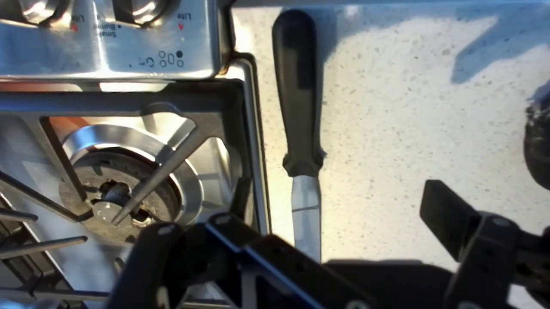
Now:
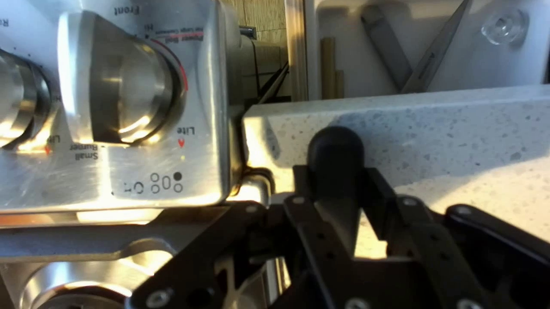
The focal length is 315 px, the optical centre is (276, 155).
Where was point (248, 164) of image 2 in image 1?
[235, 49]
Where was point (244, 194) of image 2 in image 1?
[232, 73]
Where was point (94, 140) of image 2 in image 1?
[116, 19]
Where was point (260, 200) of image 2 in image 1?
[244, 79]
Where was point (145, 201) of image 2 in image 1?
[156, 73]
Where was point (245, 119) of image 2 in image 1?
[233, 9]
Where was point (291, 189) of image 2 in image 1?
[269, 71]
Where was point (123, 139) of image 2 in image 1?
[135, 20]
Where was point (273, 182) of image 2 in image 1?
[254, 65]
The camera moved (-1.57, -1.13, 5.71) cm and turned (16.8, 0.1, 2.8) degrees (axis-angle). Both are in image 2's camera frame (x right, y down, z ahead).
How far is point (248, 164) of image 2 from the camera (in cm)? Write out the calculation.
Match in image 1: (235, 49)
Lens distortion: small
Without the rotation = (235, 49) rotated by (-16.8, -0.1, -2.8) degrees = (234, 147)
Parallax in y = 147 - 164 = -17 px
Pixels from centre = 147 - 155 = -8 px
Depth = (focal length × move down - pixels from centre × move ahead) / parallax = (315 × (-1.13) - (-8) × 5.71) / (-17) = (-355.95 - (-45.68)) / (-17) = -310.27 / (-17) = 18.3 cm
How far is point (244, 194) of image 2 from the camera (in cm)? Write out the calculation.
Match in image 1: (232, 73)
Lens distortion: small
Without the rotation = (232, 73) rotated by (-16.8, -0.1, -2.8) degrees = (231, 169)
Parallax in y = 169 - 194 = -25 px
Pixels from centre = 169 - 155 = 14 px
Depth = (focal length × move down - pixels from centre × move ahead) / parallax = (315 × (-1.13) - 14 × 5.71) / (-25) = (-355.95 - 79.94) / (-25) = -435.89 / (-25) = 17.4 cm
